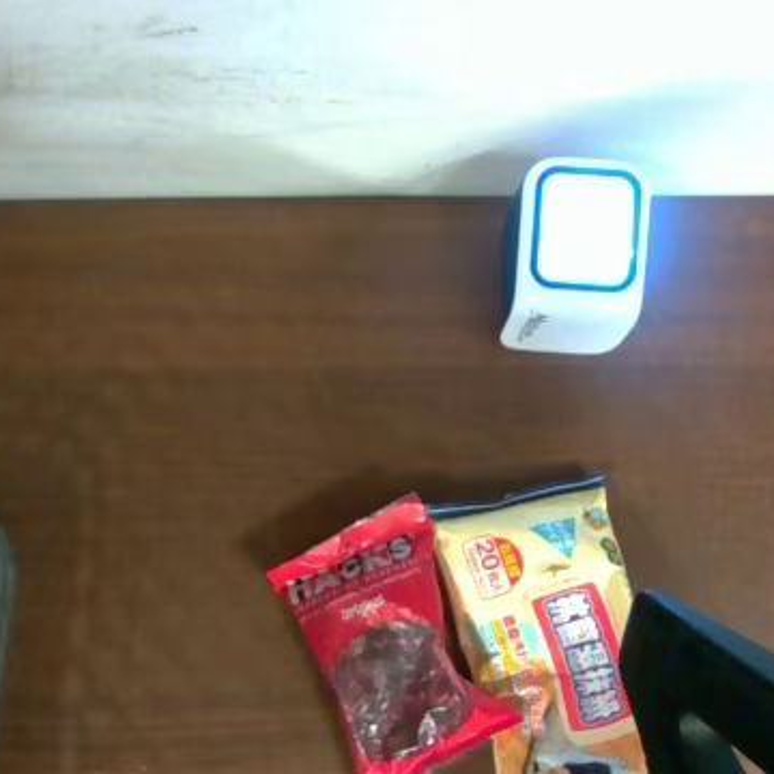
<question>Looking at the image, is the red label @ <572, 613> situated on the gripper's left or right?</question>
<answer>right</answer>
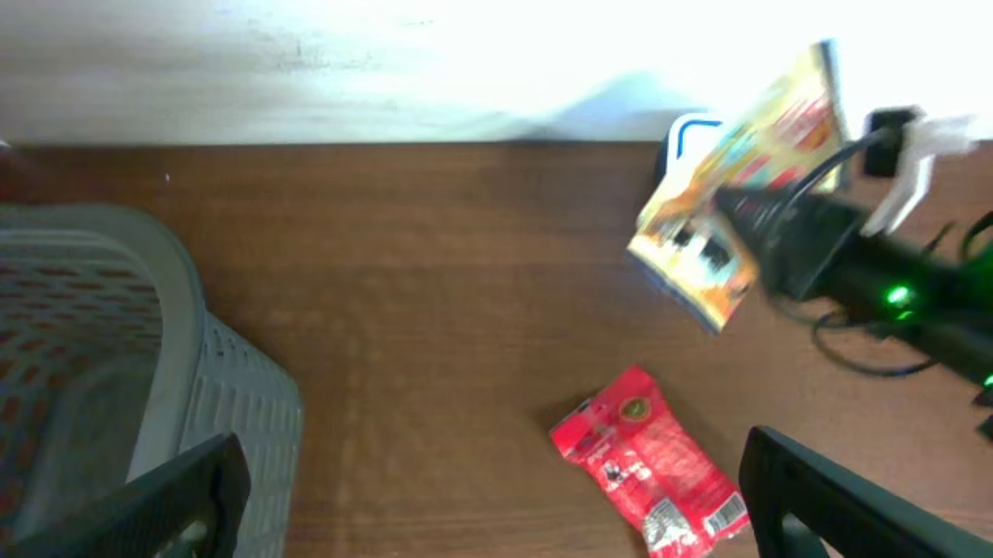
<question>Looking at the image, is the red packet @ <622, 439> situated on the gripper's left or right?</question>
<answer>right</answer>
